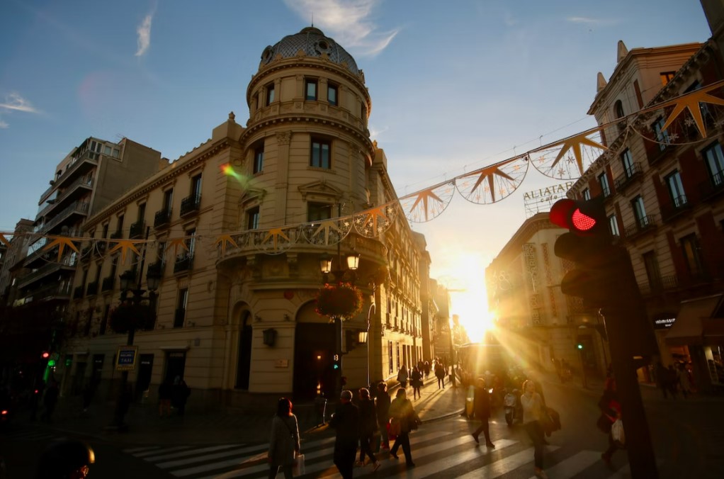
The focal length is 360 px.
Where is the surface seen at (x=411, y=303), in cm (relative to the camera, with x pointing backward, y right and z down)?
(-3500, 474, 617)

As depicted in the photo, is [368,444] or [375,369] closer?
[368,444]

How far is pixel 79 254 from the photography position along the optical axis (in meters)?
33.6

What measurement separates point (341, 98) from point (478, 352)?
766 inches

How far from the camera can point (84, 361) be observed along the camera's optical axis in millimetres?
30531

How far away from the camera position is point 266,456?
973 cm

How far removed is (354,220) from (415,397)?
13625 mm

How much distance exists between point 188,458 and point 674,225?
25.4m

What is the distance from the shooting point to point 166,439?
476 inches

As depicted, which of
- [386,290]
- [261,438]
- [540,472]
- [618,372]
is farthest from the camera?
[386,290]

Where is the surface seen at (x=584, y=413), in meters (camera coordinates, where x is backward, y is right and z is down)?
(-14.70, 9.01, 7.04)

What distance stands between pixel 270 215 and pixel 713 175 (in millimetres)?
21918

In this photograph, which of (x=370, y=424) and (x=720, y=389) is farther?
(x=720, y=389)

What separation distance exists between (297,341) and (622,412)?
16.2m

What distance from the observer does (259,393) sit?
16.4 m

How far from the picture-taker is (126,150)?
38719 millimetres

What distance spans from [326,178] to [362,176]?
259 cm

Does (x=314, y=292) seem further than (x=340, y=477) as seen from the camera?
Yes

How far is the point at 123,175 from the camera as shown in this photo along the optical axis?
124 feet

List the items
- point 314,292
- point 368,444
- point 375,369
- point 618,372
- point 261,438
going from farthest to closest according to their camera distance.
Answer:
point 375,369
point 314,292
point 261,438
point 368,444
point 618,372

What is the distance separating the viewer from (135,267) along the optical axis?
86.6 ft

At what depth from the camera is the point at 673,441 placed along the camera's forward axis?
972 cm

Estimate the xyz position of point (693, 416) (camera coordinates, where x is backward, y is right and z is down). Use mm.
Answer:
(-13148, 12006, 6419)
